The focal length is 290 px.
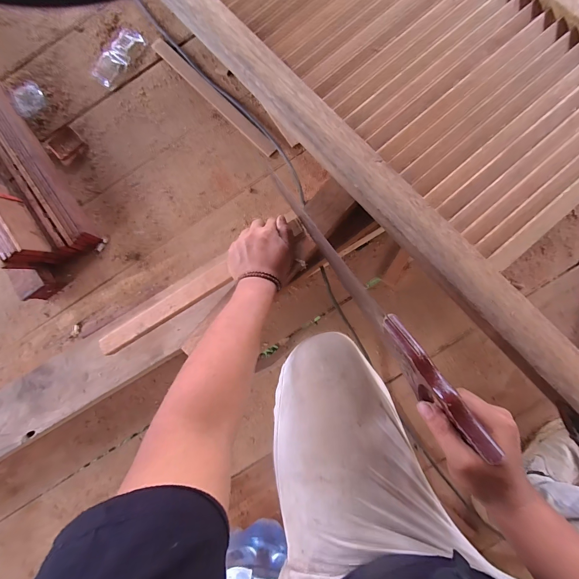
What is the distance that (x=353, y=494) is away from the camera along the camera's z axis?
33.0cm

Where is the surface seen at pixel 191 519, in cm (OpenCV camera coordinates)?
(-6.2, 14.5, 18.5)

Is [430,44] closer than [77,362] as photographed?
Yes

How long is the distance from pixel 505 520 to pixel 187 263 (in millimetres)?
654

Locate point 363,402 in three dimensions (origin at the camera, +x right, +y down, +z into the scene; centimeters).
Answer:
(9.5, 14.5, 37.7)

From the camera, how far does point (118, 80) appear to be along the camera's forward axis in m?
0.698

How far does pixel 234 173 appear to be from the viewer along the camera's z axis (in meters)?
0.682

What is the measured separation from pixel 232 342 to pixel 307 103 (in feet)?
1.266

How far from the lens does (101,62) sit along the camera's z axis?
2.304 ft

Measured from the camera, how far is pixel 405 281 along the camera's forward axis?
626mm

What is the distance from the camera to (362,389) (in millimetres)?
385

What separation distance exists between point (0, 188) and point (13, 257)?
0.524 ft

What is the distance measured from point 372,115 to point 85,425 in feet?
2.841

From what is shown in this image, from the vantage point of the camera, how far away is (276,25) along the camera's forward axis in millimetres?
507

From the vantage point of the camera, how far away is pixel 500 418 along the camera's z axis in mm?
280

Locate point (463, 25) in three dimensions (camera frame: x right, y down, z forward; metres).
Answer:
(0.284, -0.430, 0.476)

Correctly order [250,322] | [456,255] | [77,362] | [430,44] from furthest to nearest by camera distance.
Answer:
[77,362], [430,44], [456,255], [250,322]

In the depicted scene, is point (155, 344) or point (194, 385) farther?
point (155, 344)

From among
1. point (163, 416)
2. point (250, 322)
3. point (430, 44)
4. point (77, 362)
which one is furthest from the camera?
point (77, 362)

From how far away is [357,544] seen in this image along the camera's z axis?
0.320 metres

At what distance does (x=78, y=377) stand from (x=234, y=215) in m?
0.467

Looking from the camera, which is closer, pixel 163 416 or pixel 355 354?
pixel 163 416

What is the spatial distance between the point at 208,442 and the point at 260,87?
505 mm
